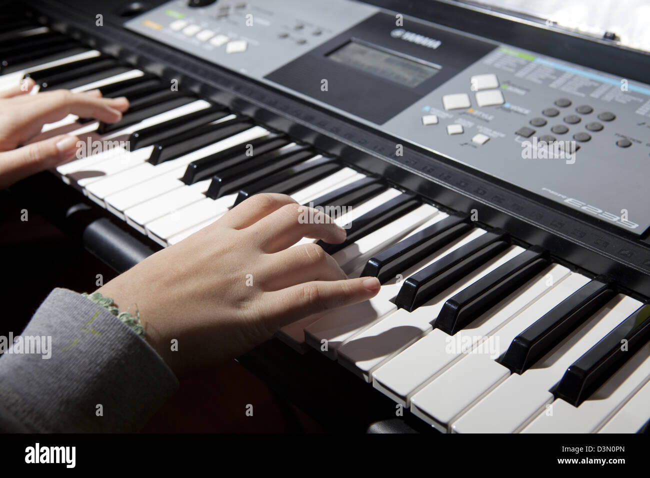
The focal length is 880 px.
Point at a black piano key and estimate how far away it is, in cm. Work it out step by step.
Position in the image: (556, 325)
Endpoints: (505, 365), (608, 283)
Span in pixels = sqrt((608 - 505)**2 + (365 - 283)**2) = 132 px
Actual span ~ 6.7 cm
Distance from the camera = focal length * actual span / span in pixels = 880 * 6.7 / 132 = 44.7 cm
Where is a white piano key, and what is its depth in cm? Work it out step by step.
Position in the image: (212, 212)
Endpoints: (147, 229), (352, 169)
Span in pixels = sqrt((352 - 147)**2 + (229 - 169)**2) = 214 px
Actual span ~ 13.2 cm
Distance from the camera = focal length * actual span / span in pixels = 880 * 13.2 / 214 = 54.3 cm
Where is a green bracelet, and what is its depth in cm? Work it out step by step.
Position in the image: (117, 313)
Endpoints: (84, 292), (143, 330)
Span in pixels = sqrt((143 - 84)**2 + (330 - 292)**2) = 70 px
Actual span ~ 3.6 cm
Distance from the camera = focal length * actual span / span in pixels = 880 * 3.6 / 70 = 45.3 cm
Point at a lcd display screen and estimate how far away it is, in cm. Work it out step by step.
Position in the image: (383, 63)
Endpoints: (334, 50), (431, 76)
Span in pixels = sqrt((431 - 334)**2 + (76 - 50)**2) = 100 px
Actual span ~ 7.2 cm
Distance from the camera = focal length * actual span / span in pixels = 880 * 7.2 / 100 = 63.4 cm
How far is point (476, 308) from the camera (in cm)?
46.6
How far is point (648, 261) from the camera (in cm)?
46.2
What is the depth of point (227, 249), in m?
0.482
